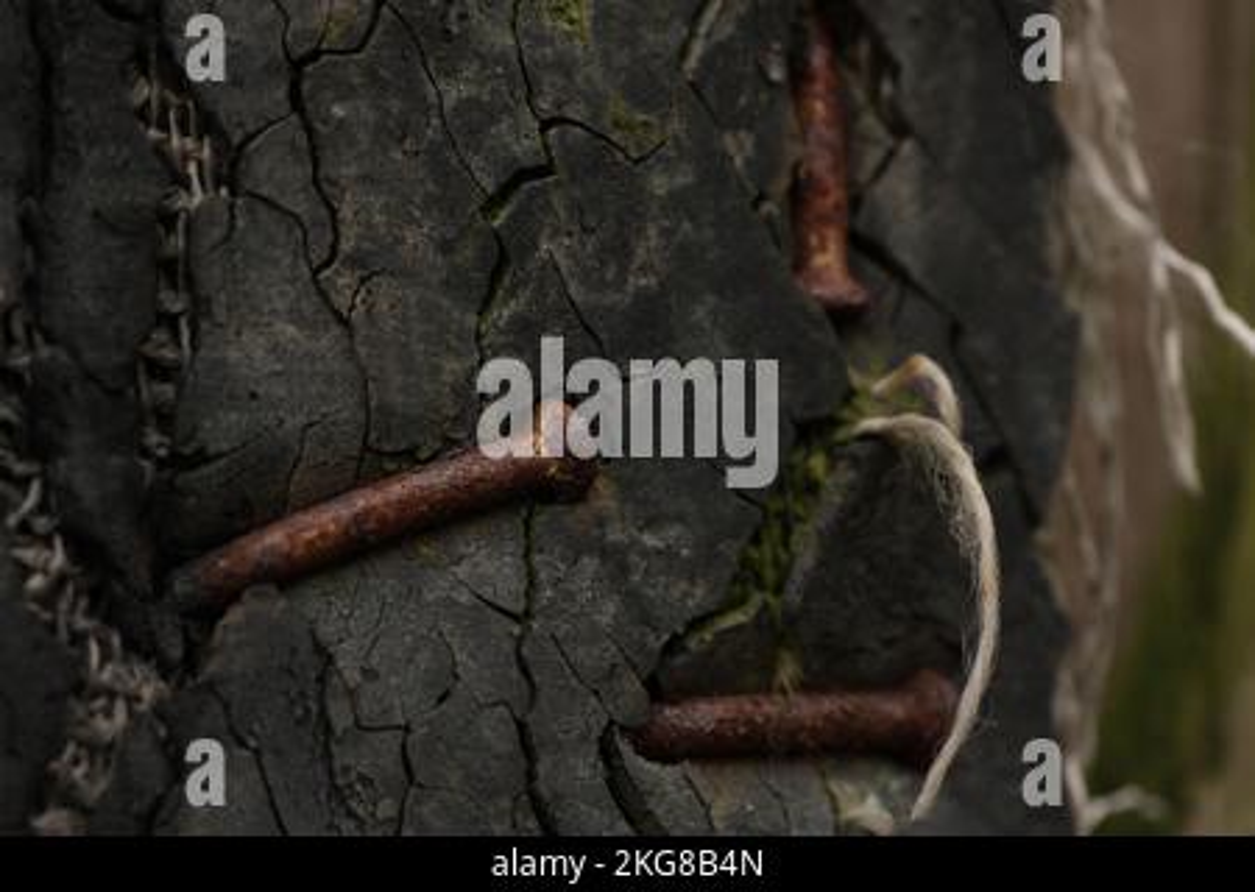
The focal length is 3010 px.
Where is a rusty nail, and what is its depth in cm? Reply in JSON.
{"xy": [383, 517], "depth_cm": 24.4}
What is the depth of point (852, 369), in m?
0.27
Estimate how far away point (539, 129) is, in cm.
25.3
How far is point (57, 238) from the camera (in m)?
0.24
